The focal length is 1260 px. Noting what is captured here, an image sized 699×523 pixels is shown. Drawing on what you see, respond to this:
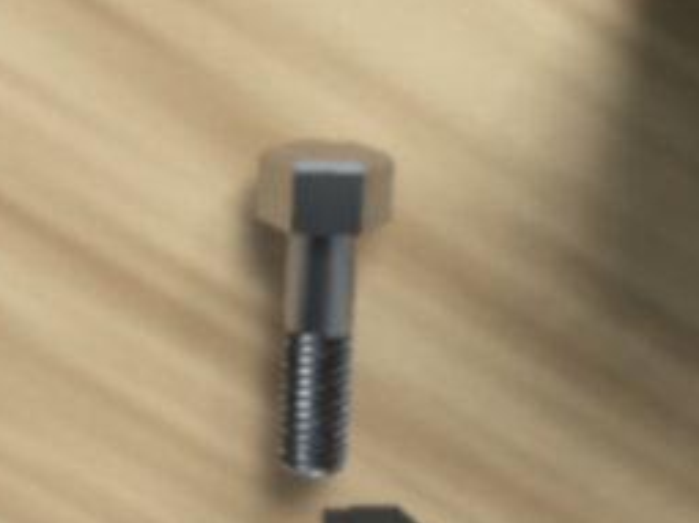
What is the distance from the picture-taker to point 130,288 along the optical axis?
107 millimetres

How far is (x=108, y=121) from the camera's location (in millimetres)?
102

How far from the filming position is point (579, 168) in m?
0.106

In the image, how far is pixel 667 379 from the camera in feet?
0.366

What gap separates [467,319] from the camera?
109 mm

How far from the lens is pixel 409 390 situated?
111 mm

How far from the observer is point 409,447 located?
0.112 m

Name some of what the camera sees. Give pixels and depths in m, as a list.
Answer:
- bolt (322, 283): 0.099 m

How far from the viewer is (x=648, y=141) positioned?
105 mm
